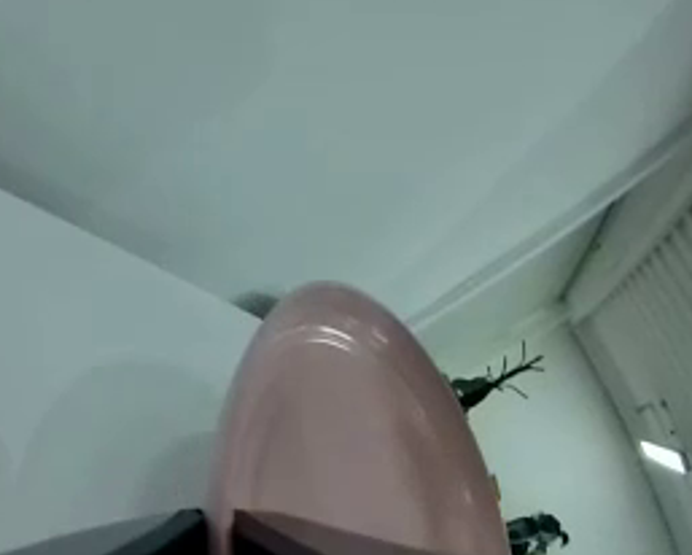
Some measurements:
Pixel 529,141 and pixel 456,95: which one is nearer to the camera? pixel 456,95
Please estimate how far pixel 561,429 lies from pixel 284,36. 525.4cm
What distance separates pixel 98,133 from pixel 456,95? 53.9cm
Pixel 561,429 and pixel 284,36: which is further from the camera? pixel 561,429
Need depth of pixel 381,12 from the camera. 45.9cm
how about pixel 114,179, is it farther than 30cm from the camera yes
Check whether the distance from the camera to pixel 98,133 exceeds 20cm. yes
